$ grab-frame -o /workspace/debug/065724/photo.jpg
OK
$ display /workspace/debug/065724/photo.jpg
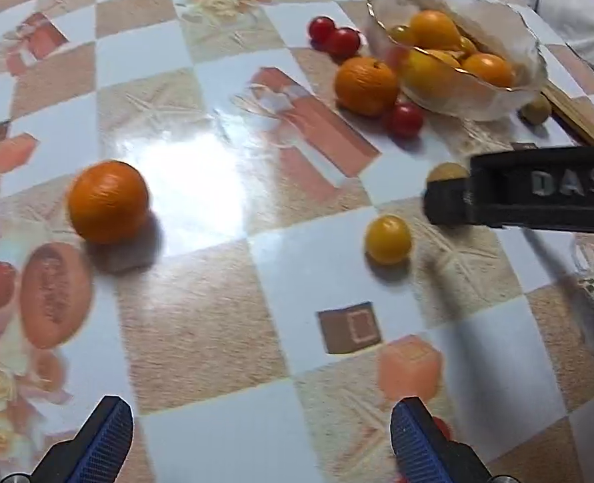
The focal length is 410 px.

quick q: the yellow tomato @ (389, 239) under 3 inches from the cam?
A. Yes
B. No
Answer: B.
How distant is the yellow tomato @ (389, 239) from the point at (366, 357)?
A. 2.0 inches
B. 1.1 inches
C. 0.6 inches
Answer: A.
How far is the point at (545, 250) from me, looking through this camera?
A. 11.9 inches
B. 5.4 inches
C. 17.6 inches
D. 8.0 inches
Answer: D.
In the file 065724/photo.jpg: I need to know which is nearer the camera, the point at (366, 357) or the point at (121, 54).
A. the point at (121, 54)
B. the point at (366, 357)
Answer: B.
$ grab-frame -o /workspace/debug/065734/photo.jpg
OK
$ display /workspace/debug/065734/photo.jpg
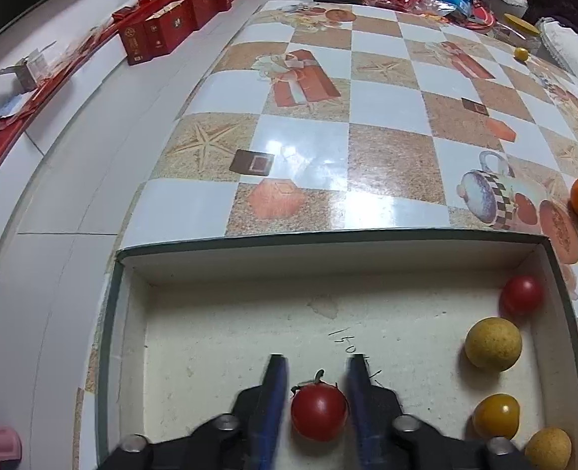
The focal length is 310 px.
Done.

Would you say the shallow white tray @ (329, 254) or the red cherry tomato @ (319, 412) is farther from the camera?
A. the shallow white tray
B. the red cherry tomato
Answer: A.
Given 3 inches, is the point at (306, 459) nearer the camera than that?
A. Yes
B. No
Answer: B.
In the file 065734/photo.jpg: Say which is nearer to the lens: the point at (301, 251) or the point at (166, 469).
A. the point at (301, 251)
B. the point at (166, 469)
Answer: B.
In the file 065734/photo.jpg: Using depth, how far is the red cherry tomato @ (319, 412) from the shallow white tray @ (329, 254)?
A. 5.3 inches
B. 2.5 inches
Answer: B.
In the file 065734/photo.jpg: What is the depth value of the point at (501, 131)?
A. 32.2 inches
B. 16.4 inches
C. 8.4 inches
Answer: C.
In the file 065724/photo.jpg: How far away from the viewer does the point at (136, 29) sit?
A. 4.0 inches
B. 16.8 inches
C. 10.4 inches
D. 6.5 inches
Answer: C.
